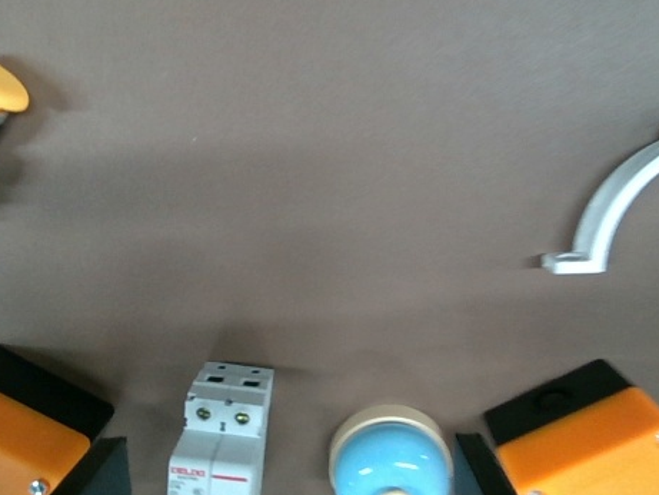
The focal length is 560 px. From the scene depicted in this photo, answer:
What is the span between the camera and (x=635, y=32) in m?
0.25

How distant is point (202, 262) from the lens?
0.28 m

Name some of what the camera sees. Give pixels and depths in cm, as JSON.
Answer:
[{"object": "circuit breaker", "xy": [217, 478], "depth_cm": 23.3}, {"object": "blue dome button", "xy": [390, 468], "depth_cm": 26.3}]

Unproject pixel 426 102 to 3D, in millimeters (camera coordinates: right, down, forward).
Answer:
(45, -68, 257)

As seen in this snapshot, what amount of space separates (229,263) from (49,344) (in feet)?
0.35

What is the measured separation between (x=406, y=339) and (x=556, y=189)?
0.342 feet

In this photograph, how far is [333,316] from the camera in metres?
0.28

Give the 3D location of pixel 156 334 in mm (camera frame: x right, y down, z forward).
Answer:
(-90, 45, 288)

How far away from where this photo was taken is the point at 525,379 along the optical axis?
28.8 centimetres

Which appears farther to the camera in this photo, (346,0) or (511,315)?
(511,315)

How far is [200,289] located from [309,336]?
61mm

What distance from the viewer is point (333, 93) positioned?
10.14 inches

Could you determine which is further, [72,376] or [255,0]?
[72,376]

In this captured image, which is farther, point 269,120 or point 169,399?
point 169,399

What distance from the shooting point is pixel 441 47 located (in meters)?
0.25

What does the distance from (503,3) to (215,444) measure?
0.23 m

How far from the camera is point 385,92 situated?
257 millimetres

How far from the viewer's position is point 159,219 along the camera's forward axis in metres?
0.27
